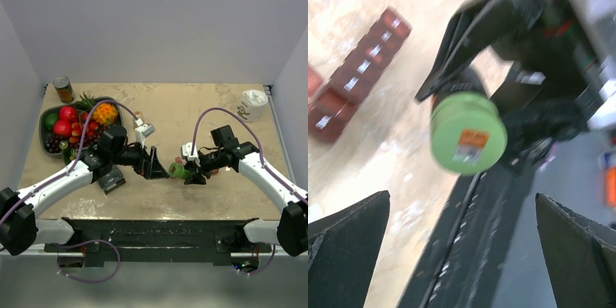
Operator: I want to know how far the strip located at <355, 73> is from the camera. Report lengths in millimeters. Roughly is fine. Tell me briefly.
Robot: Estimated at 289 millimetres.
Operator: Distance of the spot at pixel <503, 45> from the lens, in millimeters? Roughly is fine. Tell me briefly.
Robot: 196 millimetres from the camera.
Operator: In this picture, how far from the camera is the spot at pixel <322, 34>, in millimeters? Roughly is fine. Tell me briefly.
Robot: Looks like 295 millimetres.
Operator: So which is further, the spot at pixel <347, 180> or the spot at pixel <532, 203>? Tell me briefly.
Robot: The spot at pixel <532, 203>, I'd say.
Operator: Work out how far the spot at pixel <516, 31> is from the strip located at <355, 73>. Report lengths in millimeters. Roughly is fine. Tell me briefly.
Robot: Close to 213 millimetres.
